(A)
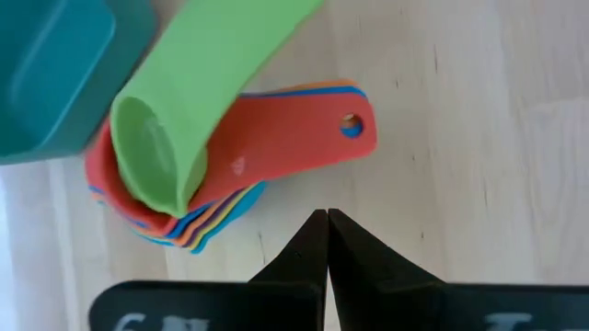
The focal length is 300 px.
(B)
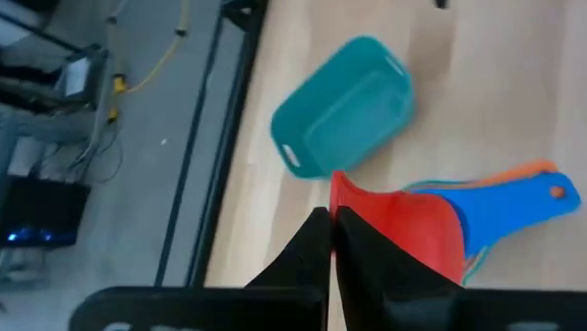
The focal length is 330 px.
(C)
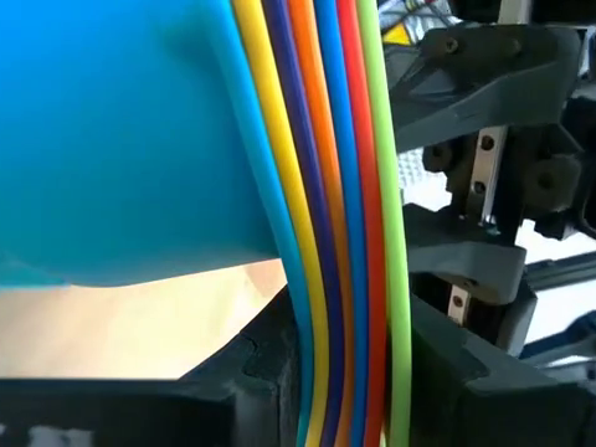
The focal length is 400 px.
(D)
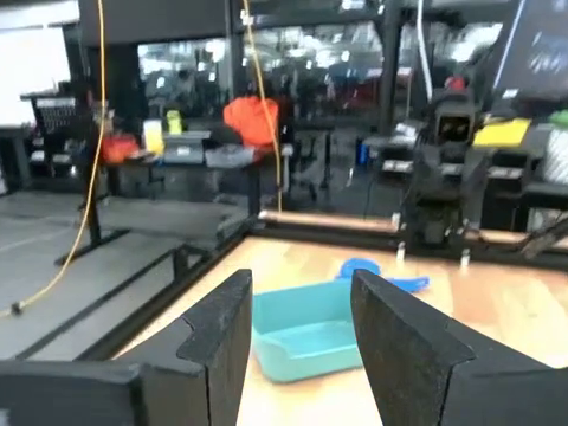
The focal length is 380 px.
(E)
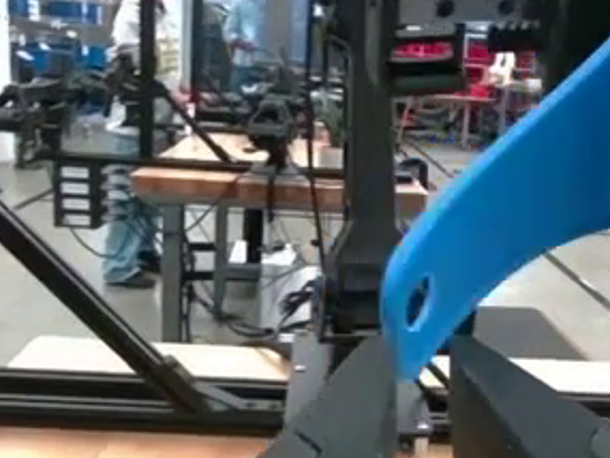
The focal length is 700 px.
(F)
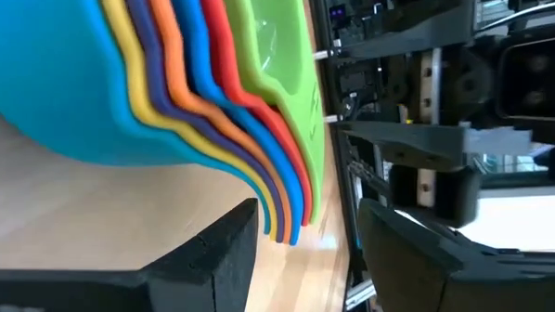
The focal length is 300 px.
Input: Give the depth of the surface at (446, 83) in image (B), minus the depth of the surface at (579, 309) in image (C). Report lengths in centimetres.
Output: -38.4 cm
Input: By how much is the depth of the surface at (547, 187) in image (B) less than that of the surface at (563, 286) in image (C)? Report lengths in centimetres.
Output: 34.8 cm
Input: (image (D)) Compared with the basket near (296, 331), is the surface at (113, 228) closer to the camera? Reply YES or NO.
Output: NO
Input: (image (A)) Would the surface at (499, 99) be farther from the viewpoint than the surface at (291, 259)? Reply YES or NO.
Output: YES
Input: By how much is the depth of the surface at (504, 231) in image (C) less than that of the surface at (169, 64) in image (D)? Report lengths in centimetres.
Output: 353.9 cm
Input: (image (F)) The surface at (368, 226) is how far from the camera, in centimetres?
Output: 9.3 cm
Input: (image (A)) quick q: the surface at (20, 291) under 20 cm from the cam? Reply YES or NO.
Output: NO
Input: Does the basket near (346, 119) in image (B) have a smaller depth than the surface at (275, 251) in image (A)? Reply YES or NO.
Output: NO
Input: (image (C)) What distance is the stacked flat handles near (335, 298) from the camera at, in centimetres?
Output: 7.7 cm
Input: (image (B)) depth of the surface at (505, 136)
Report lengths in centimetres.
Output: 30.0 cm
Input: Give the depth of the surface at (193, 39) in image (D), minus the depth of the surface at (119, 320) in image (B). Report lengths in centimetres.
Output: 356.5 cm
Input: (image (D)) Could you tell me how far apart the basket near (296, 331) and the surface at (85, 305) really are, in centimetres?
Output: 212.3 cm
